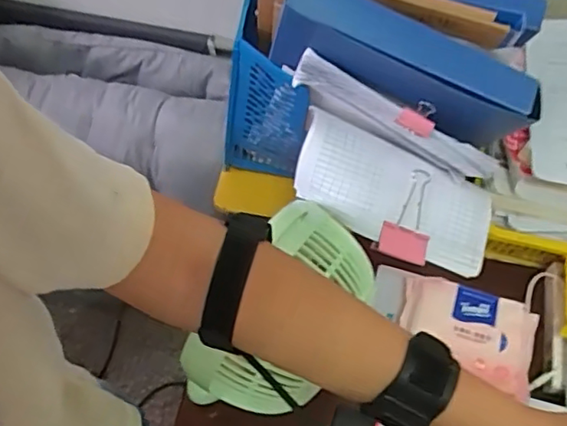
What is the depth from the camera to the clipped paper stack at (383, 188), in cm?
59.8
